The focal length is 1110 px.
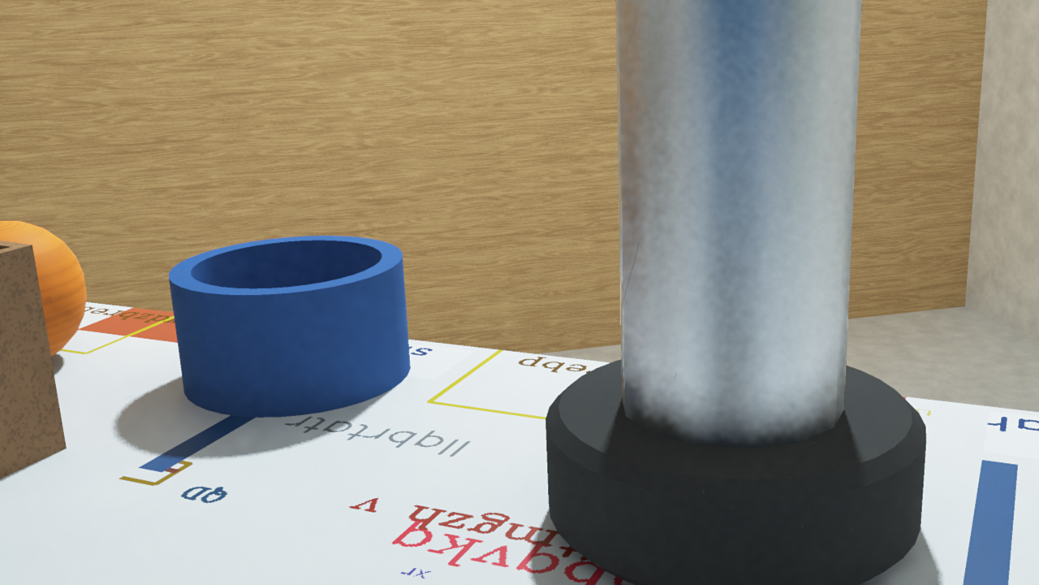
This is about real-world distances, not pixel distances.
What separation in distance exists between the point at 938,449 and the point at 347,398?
8.36 inches

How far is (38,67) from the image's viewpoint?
9.268 ft

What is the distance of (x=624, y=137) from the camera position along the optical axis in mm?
291

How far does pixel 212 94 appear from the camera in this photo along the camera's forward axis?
2931mm

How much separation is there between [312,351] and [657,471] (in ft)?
0.574

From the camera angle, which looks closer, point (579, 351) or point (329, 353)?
point (329, 353)

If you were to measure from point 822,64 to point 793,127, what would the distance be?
17 mm

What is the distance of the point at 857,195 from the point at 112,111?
85.34 inches

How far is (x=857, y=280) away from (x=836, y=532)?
336.0cm

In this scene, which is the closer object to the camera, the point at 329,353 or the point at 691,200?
the point at 691,200

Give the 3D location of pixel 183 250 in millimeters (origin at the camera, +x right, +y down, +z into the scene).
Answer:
(-916, -114, 3022)

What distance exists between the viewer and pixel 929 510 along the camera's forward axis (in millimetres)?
327

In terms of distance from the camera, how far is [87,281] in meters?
2.990

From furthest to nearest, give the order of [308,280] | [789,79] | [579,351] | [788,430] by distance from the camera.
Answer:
[579,351] → [308,280] → [788,430] → [789,79]

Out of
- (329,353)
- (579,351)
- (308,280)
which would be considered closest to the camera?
(329,353)

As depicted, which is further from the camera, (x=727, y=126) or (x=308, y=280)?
(x=308, y=280)

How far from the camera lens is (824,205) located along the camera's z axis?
11.01 inches

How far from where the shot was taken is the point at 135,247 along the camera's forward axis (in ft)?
9.822

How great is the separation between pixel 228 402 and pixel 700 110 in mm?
232

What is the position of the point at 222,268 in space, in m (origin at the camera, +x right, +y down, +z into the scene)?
(-0.126, -0.010, 0.470)

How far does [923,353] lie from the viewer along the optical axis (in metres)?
3.194

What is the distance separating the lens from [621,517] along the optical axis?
287 millimetres

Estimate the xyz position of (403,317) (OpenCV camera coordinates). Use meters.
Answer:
(-0.047, 0.010, 0.448)
